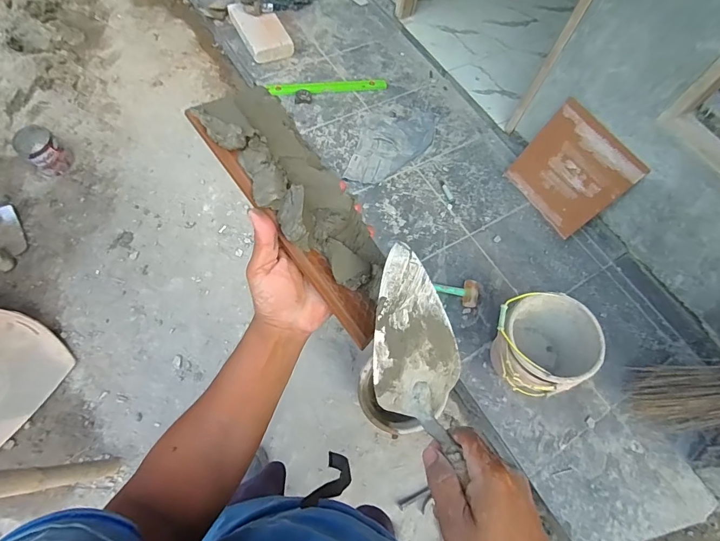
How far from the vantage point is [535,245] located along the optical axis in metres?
1.67

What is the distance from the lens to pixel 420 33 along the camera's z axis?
2.20 metres

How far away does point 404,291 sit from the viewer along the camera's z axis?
33.6 centimetres

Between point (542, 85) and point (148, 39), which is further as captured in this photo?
point (148, 39)

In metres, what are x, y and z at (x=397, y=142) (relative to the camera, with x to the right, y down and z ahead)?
(0.176, -0.598, 1.827)

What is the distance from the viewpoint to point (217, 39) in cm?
211.9

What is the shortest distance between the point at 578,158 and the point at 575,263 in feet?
1.42

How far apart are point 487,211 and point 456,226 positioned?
174mm

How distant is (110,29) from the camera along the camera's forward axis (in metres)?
2.11

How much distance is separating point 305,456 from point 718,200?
1.63 m

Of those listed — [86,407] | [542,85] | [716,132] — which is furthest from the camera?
[542,85]

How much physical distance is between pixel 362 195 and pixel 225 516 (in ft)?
4.37

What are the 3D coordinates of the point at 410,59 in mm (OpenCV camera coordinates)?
(275, -1147, 2129)

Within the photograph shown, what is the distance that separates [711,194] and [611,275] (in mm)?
469

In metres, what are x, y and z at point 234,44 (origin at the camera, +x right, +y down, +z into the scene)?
(-0.658, -1.184, 2.046)

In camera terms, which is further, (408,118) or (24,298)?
(408,118)

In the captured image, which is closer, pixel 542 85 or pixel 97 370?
pixel 97 370

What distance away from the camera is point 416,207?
168.0cm

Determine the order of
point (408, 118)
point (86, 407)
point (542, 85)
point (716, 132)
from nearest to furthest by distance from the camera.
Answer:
point (716, 132), point (86, 407), point (542, 85), point (408, 118)

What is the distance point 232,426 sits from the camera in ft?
1.21

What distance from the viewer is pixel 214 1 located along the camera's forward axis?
2129 millimetres

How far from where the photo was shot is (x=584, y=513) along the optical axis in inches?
47.96

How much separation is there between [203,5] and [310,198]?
96.11 inches
